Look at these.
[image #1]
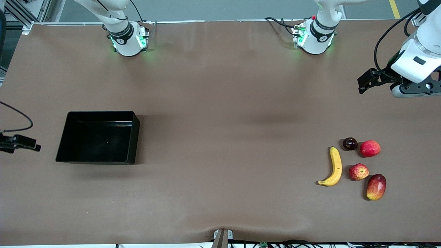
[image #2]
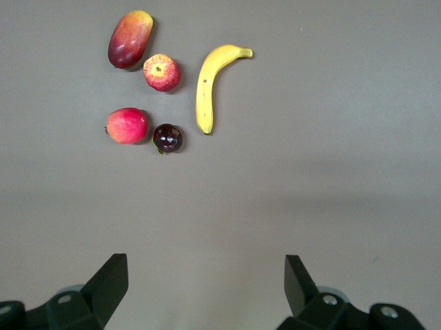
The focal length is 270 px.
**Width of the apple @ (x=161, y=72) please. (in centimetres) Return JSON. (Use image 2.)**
{"result_cm": 6.9}

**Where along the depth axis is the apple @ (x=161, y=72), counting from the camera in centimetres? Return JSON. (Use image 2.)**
{"result_cm": 50.6}

